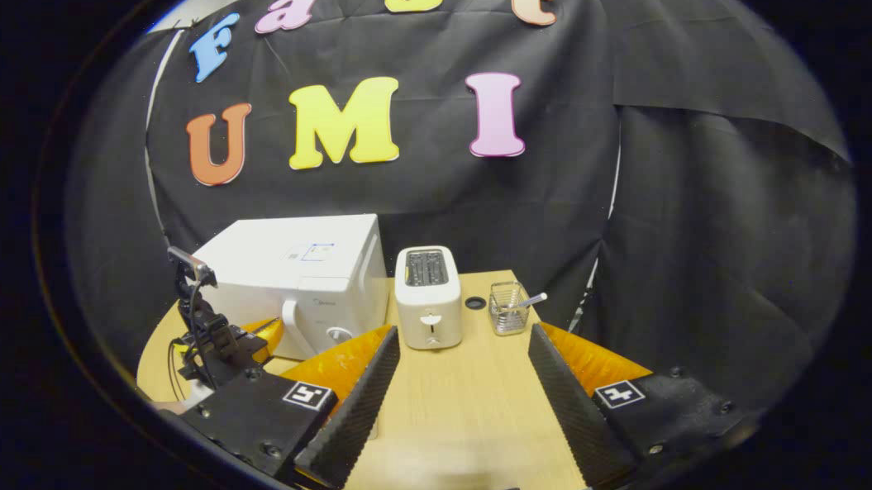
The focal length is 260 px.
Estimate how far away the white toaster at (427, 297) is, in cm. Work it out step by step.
Actual span ≈ 12.3 cm
Edges: (396, 299), (460, 295)
Span in pixels = sqrt((460 - 396)^2 + (299 - 295)^2) = 64 px
Distance from the camera = focal length * actual span / span in pixels = 260 * 12.3 / 64 = 50.0 cm
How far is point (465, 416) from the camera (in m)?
0.353
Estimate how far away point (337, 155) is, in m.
0.752
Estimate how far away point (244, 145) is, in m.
0.642
